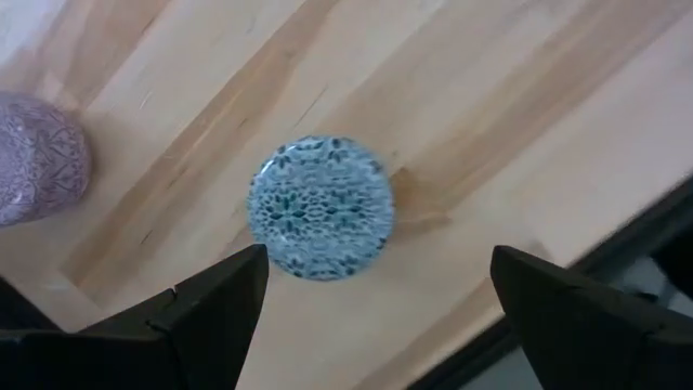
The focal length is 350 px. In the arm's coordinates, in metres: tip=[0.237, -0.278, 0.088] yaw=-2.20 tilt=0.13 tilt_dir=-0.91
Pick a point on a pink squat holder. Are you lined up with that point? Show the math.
Pink squat holder: pixel (39, 157)
Going straight down, the gripper lands at: (370, 224)
Error right in the image ~ -0.150 m
Error up in the image ~ 0.028 m
Image right, in the arm's axes = (cos(yaw), sin(yaw)) = (cos(-2.20), sin(-2.20)) = (-0.589, -0.808)
Image up, in the arm's axes = (-sin(yaw), cos(yaw)) = (0.808, -0.589)
Move = error right * image right + error up * image up = -0.150 * (-0.589, -0.808) + 0.028 * (0.808, -0.589) = (0.111, 0.105) m
Target = tip + move = (0.237, -0.278) + (0.111, 0.105) = (0.348, -0.173) m
Distance to move = sqrt(0.111**2 + 0.105**2) = 0.153 m
Lined up (within 0.02 m)? 0.153 >= 0.02, so no
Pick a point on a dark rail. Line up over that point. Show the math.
Dark rail: pixel (606, 249)
Going straight down, the gripper lands at: (370, 224)
Error right in the image ~ 0.130 m
Error up in the image ~ -0.025 m
Image right, in the arm's axes = (cos(yaw), sin(yaw)) = (cos(-2.20), sin(-2.20)) = (-0.589, -0.808)
Image up, in the arm's axes = (-sin(yaw), cos(yaw)) = (0.808, -0.589)
Move = error right * image right + error up * image up = 0.130 * (-0.589, -0.808) + (-0.025) * (0.808, -0.589) = (-0.097, -0.090) m
Target = tip + move = (0.237, -0.278) + (-0.097, -0.090) = (0.140, -0.368) m
Distance to move = sqrt((-0.097)**2 + (-0.090)**2) = 0.132 m
Lined up before moving (within 0.02 m)? 0.132 >= 0.02, so no
